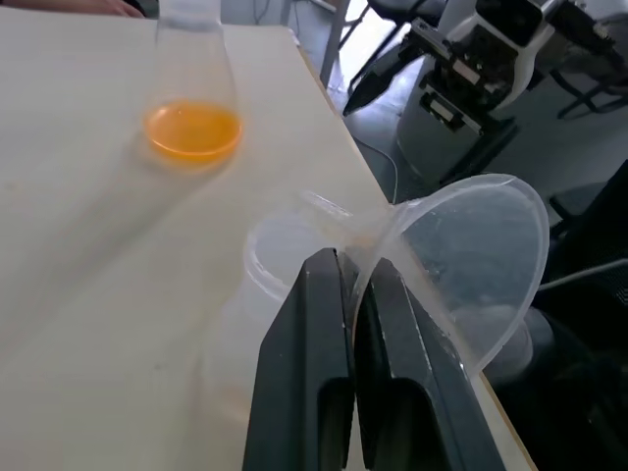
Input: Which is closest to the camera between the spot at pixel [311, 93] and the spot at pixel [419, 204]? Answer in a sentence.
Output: The spot at pixel [419, 204] is the nearer one.
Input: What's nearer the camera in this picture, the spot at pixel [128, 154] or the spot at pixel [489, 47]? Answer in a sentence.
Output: The spot at pixel [489, 47] is closest.
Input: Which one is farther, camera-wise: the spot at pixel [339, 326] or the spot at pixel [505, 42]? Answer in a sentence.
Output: I think the spot at pixel [505, 42].
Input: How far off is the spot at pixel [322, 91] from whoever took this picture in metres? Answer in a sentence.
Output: The camera is 0.498 m from the spot at pixel [322, 91].
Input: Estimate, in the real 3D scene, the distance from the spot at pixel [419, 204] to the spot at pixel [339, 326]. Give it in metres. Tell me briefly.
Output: Around 0.035 m, point to point.
